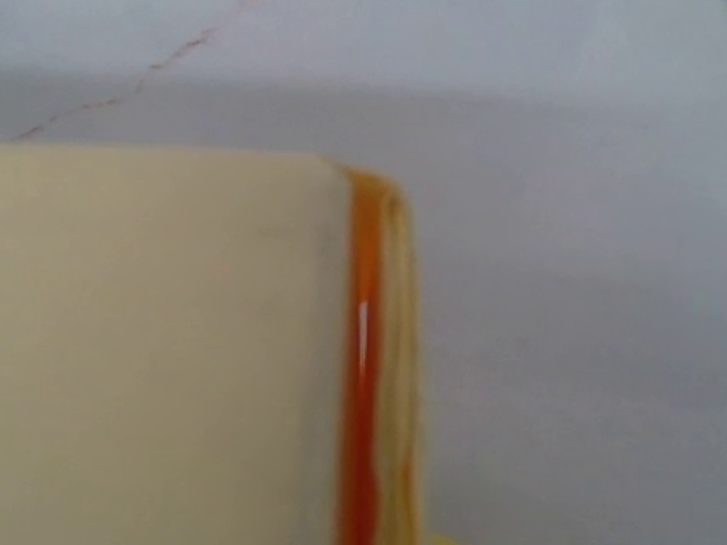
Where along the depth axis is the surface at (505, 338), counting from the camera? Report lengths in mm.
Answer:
about 135 millimeters
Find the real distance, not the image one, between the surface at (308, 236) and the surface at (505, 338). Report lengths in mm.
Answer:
about 46 millimeters
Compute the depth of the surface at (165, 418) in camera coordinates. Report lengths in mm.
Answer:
about 128 millimeters
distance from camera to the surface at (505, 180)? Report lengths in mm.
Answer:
about 147 millimeters
